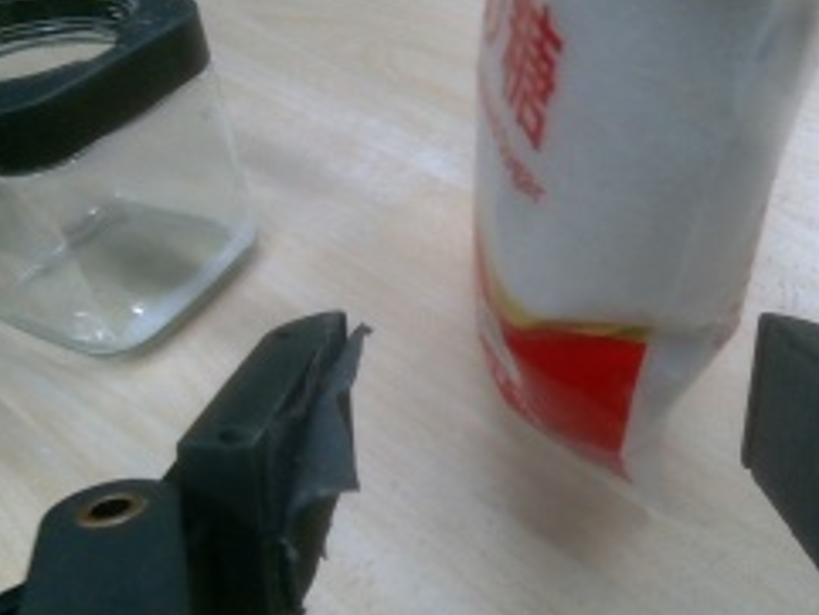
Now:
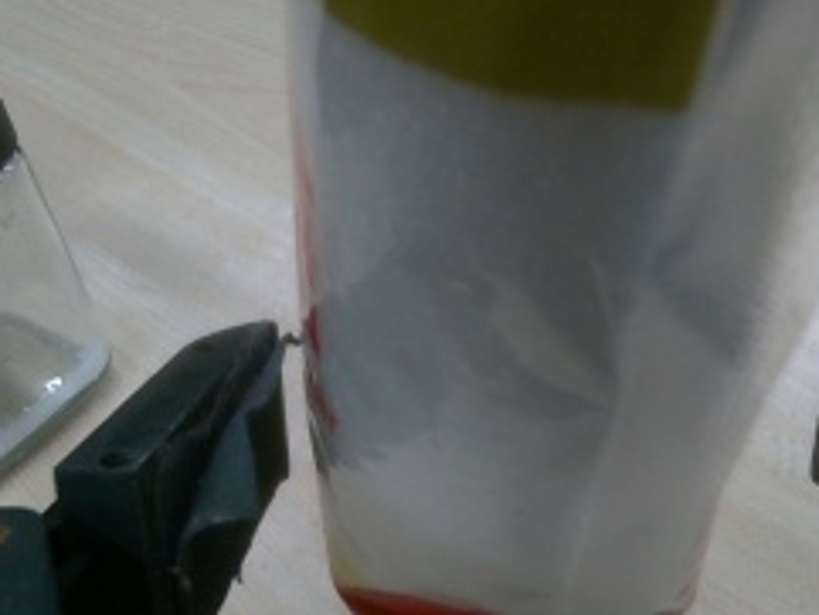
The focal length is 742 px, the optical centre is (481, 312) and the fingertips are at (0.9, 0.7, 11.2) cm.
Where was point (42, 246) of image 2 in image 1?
[218, 139]
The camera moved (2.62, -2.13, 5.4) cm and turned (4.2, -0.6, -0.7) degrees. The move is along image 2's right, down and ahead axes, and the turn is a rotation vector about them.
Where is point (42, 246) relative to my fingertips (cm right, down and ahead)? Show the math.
Match in image 1: (218, 139)
Lens distortion: small
Without the rotation = (218, 139) rotated by (-4.2, 0.6, 0.7) degrees = (232, 193)
Parallax in x = 232 - 42 = 190 px
Pixels from centre = 232 - 481 = -249 px
Depth = (focal length · move right - pixels from centre · move ahead) / parallax = (742 · 2.62 - (-249) · 5.4) / 190 = (1944.04 - (-1344.6)) / 190 = 3288.64 / 190 = 17.3 cm
Right of the camera = (x - centre x) · depth / focal length = (42 - 481) · 17.3 / 742 = -10.2 cm
Down from the camera = (y - centre y) · depth / focal length = (246 - 312) · 17.3 / 742 = -1.5 cm
Offset = (right, down, depth) - fingertips = (-10.2, -1.5, 17.3) - (0.9, 0.7, 11.2) = (-11.1, -2.2, 6.1) cm
Would the fingertips close on that exact spot? no
